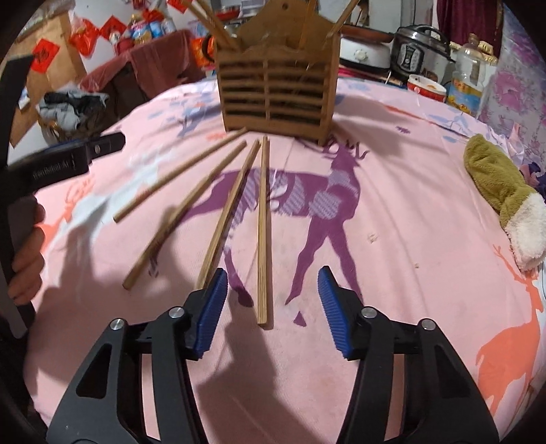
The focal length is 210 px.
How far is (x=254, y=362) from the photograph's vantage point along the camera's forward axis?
0.324ft

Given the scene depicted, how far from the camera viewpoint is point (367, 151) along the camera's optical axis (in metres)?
0.216

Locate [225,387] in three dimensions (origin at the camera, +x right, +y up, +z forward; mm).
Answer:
(-27, -95, 88)

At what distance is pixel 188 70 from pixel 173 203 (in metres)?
2.140

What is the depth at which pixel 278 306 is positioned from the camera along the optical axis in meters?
0.120

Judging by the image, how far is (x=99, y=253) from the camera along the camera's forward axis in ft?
0.484

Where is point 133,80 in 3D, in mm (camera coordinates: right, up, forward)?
(-1187, 1170, 1191)

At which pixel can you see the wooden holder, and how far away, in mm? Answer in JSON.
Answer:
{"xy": [276, 92], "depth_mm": 214}

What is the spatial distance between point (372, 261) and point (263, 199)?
9.8 centimetres

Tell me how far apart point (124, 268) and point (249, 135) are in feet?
0.698

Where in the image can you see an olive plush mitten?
(502,198)

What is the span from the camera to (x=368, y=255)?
137mm

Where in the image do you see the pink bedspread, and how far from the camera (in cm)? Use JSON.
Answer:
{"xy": [392, 239], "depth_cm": 14.3}

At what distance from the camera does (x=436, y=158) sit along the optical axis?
0.216 m

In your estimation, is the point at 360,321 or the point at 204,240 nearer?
the point at 360,321

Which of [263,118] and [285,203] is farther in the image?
[263,118]

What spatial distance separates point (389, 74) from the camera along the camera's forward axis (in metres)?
0.577

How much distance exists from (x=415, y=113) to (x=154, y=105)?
2.082 feet

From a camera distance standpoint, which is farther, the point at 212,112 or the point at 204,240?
the point at 212,112

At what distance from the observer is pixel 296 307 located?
0.391ft
